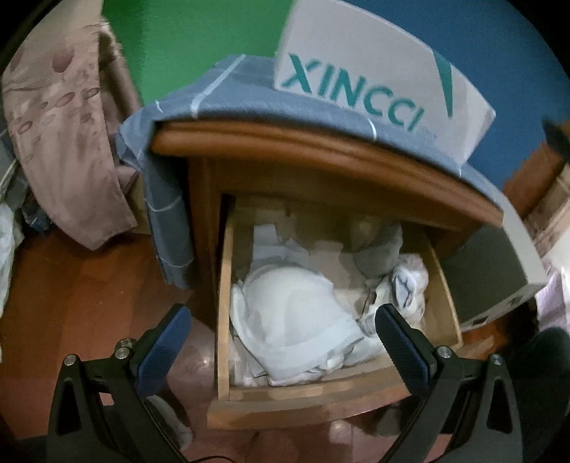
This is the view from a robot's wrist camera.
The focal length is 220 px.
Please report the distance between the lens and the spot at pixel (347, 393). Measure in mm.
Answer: About 155 millimeters.
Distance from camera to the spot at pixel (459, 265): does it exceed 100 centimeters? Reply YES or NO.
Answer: NO.
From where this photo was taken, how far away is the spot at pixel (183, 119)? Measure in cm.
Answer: About 11.3 centimeters.
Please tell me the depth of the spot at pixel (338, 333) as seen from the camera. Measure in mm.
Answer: About 192 millimeters.
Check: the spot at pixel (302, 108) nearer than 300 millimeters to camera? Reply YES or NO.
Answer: YES.
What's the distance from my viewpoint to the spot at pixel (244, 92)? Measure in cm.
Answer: About 14.1 centimeters.
